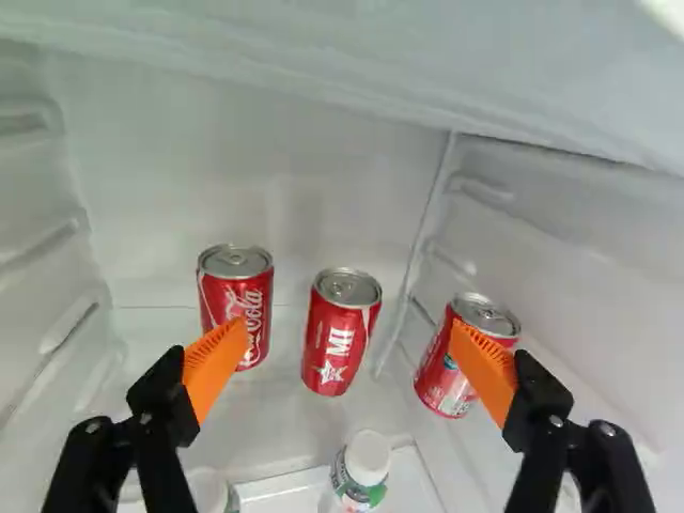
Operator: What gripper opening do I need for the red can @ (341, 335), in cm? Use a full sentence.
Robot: Measured across, the red can @ (341, 335) comes to 5.1 centimetres.
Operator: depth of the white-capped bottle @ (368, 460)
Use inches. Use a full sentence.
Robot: The white-capped bottle @ (368, 460) has a depth from the camera of 8.6 inches.
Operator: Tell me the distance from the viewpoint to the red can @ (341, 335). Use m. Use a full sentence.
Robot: Looking through the camera, the red can @ (341, 335) is about 0.191 metres away.
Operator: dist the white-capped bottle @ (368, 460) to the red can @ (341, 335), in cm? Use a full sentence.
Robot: A straight line from the white-capped bottle @ (368, 460) to the red can @ (341, 335) would be 12.2 centimetres long.
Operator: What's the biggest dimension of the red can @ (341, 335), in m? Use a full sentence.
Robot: Tip to tip, the red can @ (341, 335) measures about 0.111 metres.
